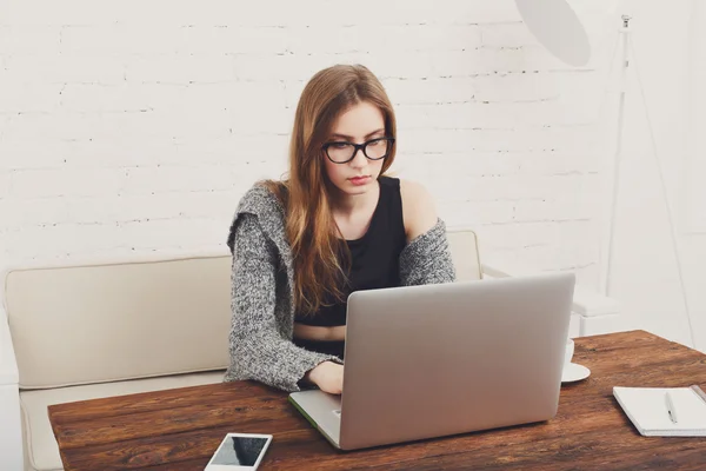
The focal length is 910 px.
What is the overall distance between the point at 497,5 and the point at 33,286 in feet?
6.02

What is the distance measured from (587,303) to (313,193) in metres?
0.88

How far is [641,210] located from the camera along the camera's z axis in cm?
355

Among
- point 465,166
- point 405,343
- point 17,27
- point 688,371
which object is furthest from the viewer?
point 465,166

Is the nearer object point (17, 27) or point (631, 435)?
point (631, 435)

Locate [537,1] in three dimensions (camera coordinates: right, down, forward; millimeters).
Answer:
(618, -784, 3037)

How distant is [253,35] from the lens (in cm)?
290

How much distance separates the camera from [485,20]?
3.18m

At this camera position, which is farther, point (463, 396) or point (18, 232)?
point (18, 232)

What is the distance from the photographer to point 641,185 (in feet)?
11.6

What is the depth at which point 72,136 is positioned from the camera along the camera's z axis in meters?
2.74

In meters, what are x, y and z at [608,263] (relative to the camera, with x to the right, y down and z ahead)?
(0.96, 0.10, 3.39)

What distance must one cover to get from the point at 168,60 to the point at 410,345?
1.80 meters

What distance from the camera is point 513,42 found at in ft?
10.6

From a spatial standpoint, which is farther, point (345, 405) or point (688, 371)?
point (688, 371)

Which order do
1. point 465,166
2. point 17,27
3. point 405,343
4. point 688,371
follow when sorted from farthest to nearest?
point 465,166
point 17,27
point 688,371
point 405,343

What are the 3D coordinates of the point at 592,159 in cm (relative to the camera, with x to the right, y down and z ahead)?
(91, -29, 342)

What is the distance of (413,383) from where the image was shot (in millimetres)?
1310

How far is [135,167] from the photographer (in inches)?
111

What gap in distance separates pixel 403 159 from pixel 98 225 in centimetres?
104

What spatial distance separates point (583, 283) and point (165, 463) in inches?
99.0

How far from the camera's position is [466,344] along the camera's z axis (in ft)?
4.32

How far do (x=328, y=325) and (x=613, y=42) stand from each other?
1934mm
